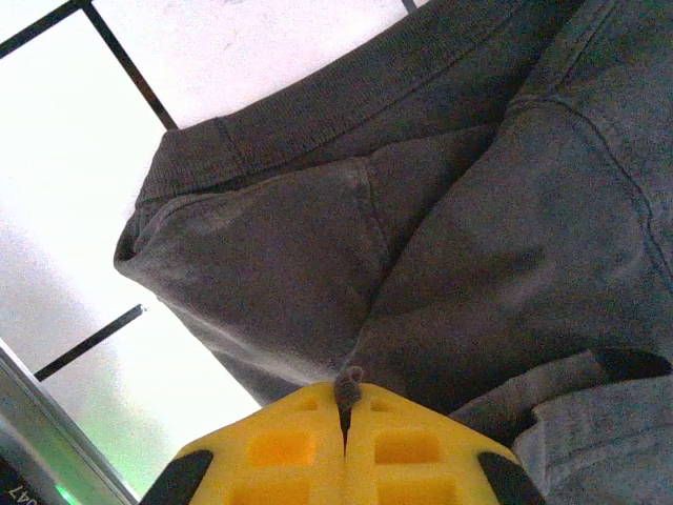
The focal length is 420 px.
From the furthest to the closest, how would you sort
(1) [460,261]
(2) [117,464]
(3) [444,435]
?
(2) [117,464]
(1) [460,261]
(3) [444,435]

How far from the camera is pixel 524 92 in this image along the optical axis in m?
0.152

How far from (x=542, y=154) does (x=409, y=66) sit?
0.190 feet

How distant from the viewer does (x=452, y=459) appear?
0.062m

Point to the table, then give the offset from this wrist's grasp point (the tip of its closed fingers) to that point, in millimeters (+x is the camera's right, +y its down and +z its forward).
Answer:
(64, 157), offset (-98, -69, 54)

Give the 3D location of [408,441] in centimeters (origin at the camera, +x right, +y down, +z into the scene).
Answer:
(1.3, 3.2, 7.1)

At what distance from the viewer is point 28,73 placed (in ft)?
0.469

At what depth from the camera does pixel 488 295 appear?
5.44 inches

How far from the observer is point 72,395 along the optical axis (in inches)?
6.30

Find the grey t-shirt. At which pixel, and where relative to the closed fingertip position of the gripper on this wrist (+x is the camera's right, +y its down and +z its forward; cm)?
[473,210], offset (4.6, -4.9, 4.7)

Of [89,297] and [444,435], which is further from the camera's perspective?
[89,297]

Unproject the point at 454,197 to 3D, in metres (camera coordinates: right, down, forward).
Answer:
(0.042, -0.020, 0.144)

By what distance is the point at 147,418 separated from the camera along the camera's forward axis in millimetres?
165

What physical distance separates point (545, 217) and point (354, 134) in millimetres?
74

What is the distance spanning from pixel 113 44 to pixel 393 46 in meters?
0.100

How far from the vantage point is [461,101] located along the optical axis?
16.0cm

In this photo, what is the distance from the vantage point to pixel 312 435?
0.070m

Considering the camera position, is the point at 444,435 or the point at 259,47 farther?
the point at 259,47

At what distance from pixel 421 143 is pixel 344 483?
0.409ft
